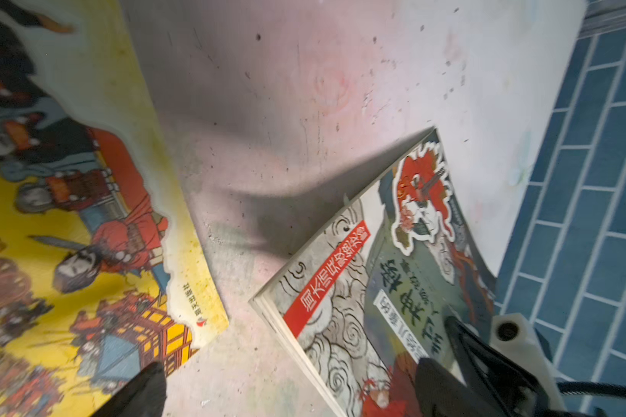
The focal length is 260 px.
**To push the yellow illustrated book at [32, 210] toward the gripper, which side of it should your hand go on, right or left, as seen from the camera?**
left

**Looking through the back of a transparency of this image, is the red-green beast book at [389, 269] on the right or left of the yellow illustrated book at [32, 210]?**
left

**Going to the red-green beast book at [389, 269] and then back again, does the gripper move rightward first, in the camera's view?**
yes

